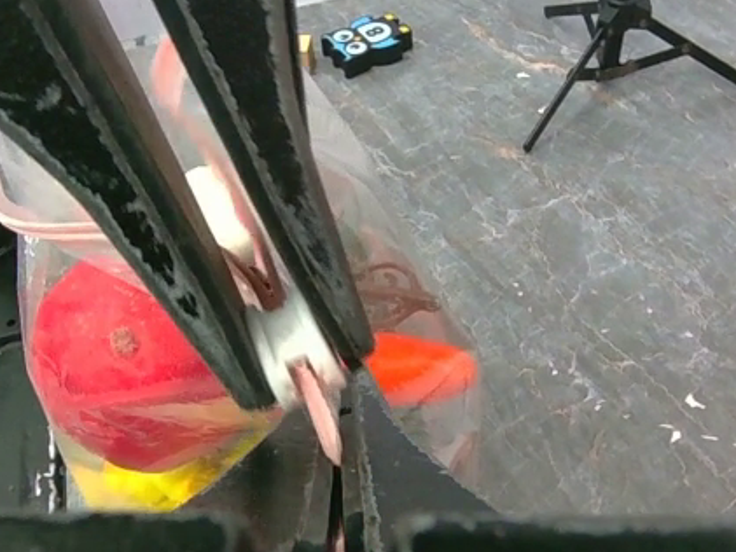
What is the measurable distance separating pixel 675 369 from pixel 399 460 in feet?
1.255

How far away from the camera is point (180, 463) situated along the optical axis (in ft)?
0.676

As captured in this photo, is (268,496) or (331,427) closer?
(268,496)

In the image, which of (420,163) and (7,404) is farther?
(420,163)

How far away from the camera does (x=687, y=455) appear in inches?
15.73

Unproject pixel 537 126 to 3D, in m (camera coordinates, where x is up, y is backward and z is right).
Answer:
(0.110, -0.565, 0.125)

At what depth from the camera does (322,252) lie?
3.64 inches

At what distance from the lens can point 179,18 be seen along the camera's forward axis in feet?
0.240

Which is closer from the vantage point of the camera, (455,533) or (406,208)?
(455,533)

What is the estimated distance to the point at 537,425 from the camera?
419mm

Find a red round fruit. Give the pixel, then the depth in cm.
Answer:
(118, 360), 19.6 cm

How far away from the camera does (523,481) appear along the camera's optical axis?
0.399 metres

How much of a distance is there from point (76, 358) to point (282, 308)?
0.122 metres

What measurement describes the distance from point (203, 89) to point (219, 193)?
18 mm

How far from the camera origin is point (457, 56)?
25.56 inches

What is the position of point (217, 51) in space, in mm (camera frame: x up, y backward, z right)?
(22, -76, -15)

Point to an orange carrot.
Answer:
(416, 365)

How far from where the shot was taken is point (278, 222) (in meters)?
0.088

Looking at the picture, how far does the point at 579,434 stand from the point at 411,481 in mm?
350
